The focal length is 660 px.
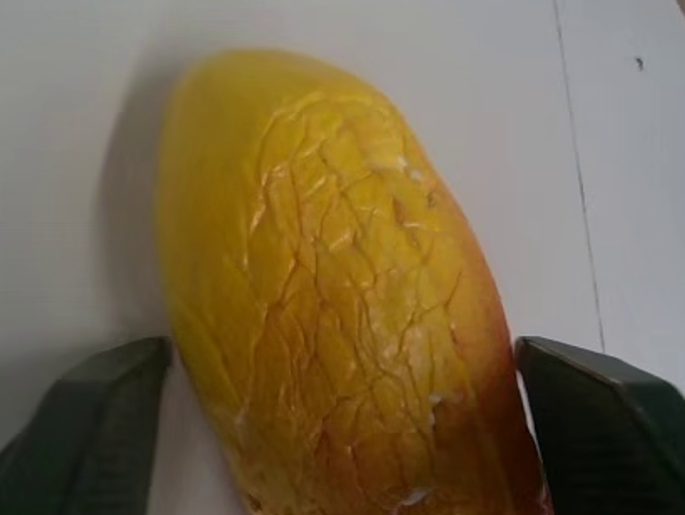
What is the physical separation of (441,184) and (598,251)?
0.453ft

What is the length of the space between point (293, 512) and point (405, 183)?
0.144 ft

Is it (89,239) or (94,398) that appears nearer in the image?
(94,398)

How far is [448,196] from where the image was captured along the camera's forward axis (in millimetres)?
90

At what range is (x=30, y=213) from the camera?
0.095m

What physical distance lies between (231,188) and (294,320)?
0.017 metres

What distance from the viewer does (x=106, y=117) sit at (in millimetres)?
104

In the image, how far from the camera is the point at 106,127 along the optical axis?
0.104m

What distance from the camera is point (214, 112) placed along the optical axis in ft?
0.272

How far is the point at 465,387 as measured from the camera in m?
0.082

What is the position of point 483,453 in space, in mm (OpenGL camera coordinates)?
(17, -24, -82)

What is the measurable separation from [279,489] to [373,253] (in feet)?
0.106

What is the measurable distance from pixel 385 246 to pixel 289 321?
0.014 metres

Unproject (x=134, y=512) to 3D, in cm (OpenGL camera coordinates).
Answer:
(-2.4, -2.9, -7.3)

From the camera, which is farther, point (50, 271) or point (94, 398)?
point (50, 271)

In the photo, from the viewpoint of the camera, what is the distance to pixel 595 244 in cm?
20.9

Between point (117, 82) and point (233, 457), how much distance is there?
0.062 m

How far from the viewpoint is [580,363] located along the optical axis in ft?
0.271

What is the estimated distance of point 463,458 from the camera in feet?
0.265

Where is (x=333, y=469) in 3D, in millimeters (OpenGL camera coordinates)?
(-1, -26, -79)
